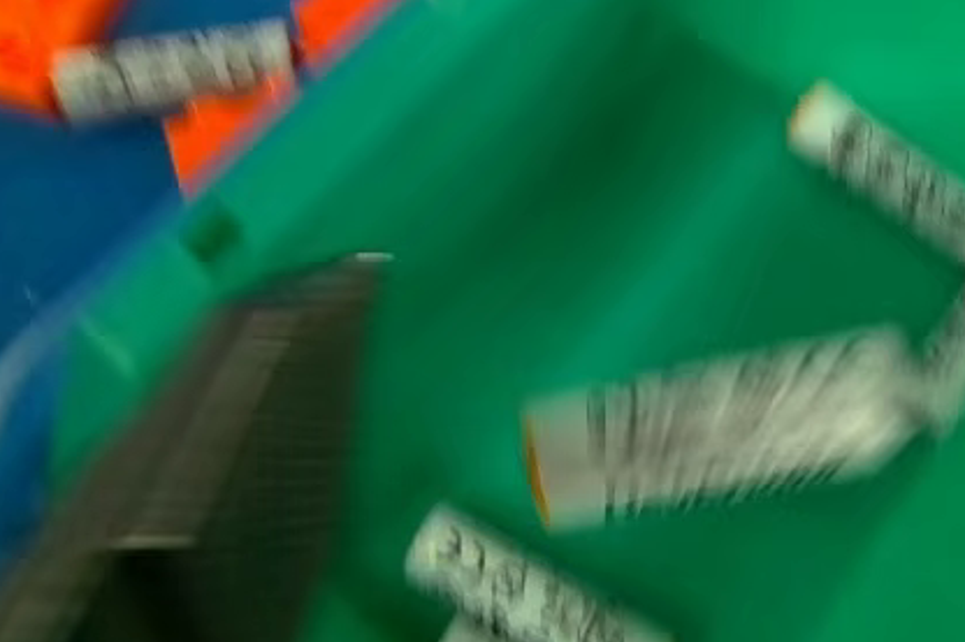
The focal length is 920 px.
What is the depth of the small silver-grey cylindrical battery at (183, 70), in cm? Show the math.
True size ≈ 4.6 cm
Endpoints: (55, 89), (292, 55)
Size in the image = √((292 - 55)² + (89 - 55)²) = 239 px
Distance from the camera = focal length × true size / size in the image = 920 × 4.6 / 239 = 17.7 cm
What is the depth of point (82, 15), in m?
0.19
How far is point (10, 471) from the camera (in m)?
0.10
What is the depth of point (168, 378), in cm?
6.7
